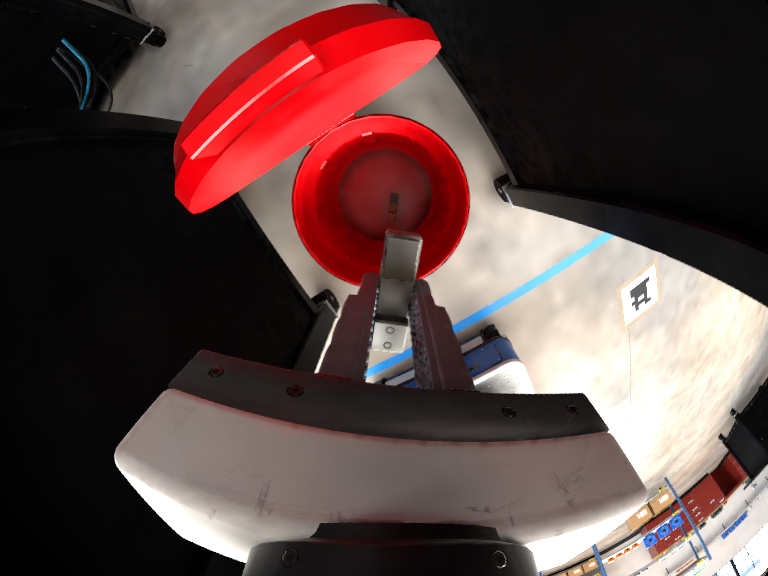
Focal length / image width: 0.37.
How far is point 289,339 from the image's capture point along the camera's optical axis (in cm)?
63.7

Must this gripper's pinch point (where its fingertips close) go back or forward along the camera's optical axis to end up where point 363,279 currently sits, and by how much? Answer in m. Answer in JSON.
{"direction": "back", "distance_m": 0.020}

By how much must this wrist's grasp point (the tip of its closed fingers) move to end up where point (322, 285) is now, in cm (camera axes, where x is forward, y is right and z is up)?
(74.7, -21.4, 1.1)

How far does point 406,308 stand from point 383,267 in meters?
0.03

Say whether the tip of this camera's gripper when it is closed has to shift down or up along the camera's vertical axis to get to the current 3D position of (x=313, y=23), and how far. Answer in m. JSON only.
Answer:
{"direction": "up", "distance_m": 0.181}

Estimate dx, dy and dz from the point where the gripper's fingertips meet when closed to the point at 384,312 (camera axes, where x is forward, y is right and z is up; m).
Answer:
(-0.009, -0.007, -0.015)

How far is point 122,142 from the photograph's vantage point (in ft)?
1.16

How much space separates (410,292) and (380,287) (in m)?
0.02

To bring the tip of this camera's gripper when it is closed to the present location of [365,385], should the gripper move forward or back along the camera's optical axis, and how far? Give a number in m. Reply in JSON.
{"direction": "back", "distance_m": 0.132}

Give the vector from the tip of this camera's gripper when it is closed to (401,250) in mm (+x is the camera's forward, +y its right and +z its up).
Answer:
(-27, 4, 26)

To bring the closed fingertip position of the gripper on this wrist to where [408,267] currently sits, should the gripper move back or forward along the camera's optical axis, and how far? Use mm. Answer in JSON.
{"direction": "back", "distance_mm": 24}

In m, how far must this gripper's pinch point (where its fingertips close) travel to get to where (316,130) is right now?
0.29

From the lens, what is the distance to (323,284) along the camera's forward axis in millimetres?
953

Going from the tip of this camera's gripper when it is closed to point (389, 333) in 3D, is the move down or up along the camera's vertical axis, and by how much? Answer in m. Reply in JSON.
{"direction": "down", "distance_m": 0.028}

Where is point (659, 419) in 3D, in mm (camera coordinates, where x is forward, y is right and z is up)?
(1254, 2022, -965)

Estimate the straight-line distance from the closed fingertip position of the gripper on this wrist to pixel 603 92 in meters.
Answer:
0.35

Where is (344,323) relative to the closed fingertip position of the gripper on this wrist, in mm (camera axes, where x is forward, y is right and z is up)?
(-80, -25, -14)

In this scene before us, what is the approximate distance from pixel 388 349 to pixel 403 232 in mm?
80

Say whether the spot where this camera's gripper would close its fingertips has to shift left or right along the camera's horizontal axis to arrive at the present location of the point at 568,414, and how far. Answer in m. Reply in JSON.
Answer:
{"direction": "right", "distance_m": 0.048}

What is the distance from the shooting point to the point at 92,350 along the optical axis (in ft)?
0.70
